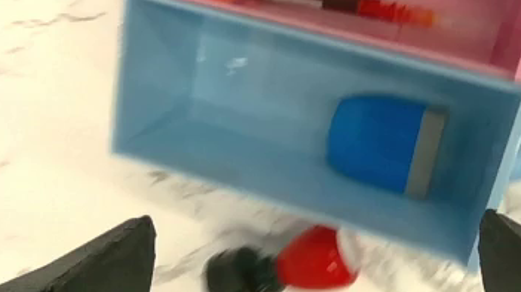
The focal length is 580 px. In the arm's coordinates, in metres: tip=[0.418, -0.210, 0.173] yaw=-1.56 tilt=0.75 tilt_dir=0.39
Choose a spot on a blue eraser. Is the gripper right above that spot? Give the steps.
Blue eraser: pixel (385, 142)
Going straight down, the gripper lands at: (409, 144)
Error right in the image ~ -0.011 m
Error up in the image ~ 0.000 m
Image right, in the arm's axes = (cos(yaw), sin(yaw)) = (cos(-1.56), sin(-1.56)) = (0.011, -1.000)
Image up, in the arm's axes = (-sin(yaw), cos(yaw)) = (1.000, 0.011)
Move = error right * image right + error up * image up = -0.011 * (0.011, -1.000) + 0.000 * (1.000, 0.011) = (0.000, 0.011) m
Goal = tip + move = (0.418, -0.210) + (0.000, 0.011) = (0.418, -0.199) m
Length of the move = sqrt(0.000**2 + 0.011**2) = 0.011 m
Lined up (within 0.02 m)? 0.011 < 0.02, so yes
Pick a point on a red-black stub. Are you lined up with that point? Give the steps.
Red-black stub: pixel (284, 275)
Going straight down, the gripper lands at: (409, 144)
Error right in the image ~ -0.062 m
Error up in the image ~ -0.071 m
Image right, in the arm's axes = (cos(yaw), sin(yaw)) = (cos(-1.56), sin(-1.56)) = (0.011, -1.000)
Image up, in the arm's axes = (-sin(yaw), cos(yaw)) = (1.000, 0.011)
Move = error right * image right + error up * image up = -0.062 * (0.011, -1.000) + (-0.071) * (1.000, 0.011) = (-0.072, 0.061) m
Goal = tip + move = (0.418, -0.210) + (-0.072, 0.061) = (0.346, -0.149) m
Length of the move = sqrt((-0.072)**2 + 0.061**2) = 0.094 m
Lined up (within 0.02 m)? 0.094 >= 0.02, so no
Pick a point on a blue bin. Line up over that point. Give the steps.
Blue bin: pixel (224, 101)
Going straight down, the gripper lands at: (409, 144)
Error right in the image ~ -0.104 m
Error up in the image ~ 0.015 m
Image right, in the arm's axes = (cos(yaw), sin(yaw)) = (cos(-1.56), sin(-1.56)) = (0.011, -1.000)
Image up, in the arm's axes = (-sin(yaw), cos(yaw)) = (1.000, 0.011)
Move = error right * image right + error up * image up = -0.104 * (0.011, -1.000) + 0.015 * (1.000, 0.011) = (0.014, 0.104) m
Goal = tip + move = (0.418, -0.210) + (0.014, 0.104) = (0.432, -0.106) m
Length of the move = sqrt(0.014**2 + 0.104**2) = 0.105 m
Lined up before moving (within 0.02 m)? 0.105 >= 0.02, so no
